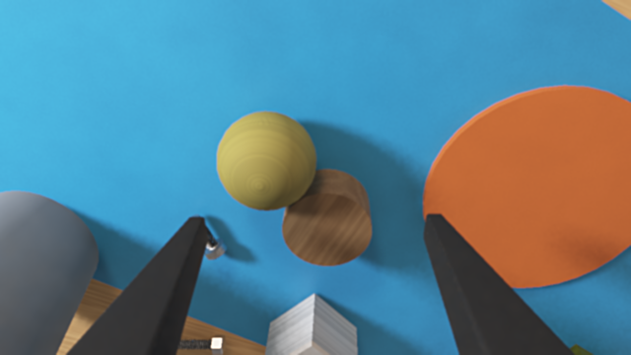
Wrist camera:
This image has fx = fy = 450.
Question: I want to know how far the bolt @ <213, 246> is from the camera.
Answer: About 21.9 centimetres from the camera.

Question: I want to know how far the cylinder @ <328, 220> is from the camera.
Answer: About 19.3 centimetres from the camera.

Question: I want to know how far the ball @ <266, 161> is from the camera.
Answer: About 16.1 centimetres from the camera.

